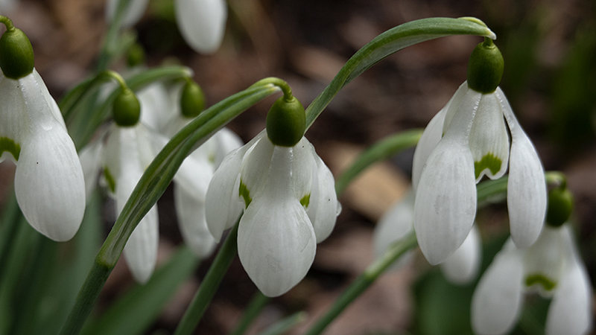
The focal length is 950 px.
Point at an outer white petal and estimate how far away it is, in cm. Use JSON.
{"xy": [48, 165], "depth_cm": 13.1}
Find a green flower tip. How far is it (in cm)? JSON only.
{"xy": [485, 68], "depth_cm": 13.2}
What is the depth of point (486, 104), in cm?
13.5
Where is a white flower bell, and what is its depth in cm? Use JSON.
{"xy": [474, 158], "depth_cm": 13.7}
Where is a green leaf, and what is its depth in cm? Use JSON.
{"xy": [394, 46], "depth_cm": 12.8}
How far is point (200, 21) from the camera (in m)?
0.19
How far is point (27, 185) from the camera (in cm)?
13.1
